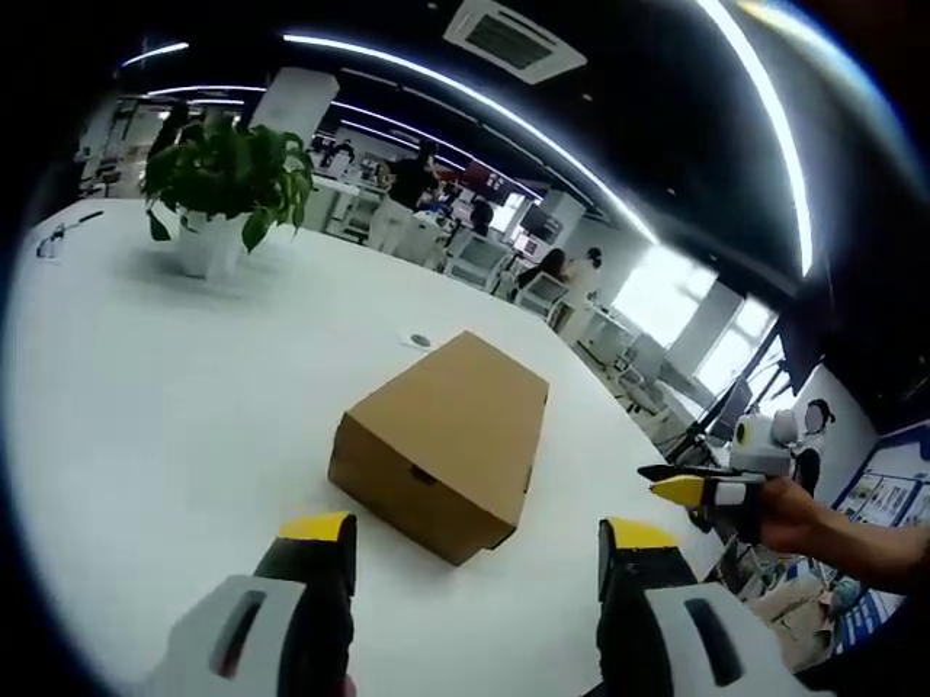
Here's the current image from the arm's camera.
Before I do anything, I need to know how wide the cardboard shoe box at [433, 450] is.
15.3 centimetres
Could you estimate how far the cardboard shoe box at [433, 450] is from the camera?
23.2 centimetres
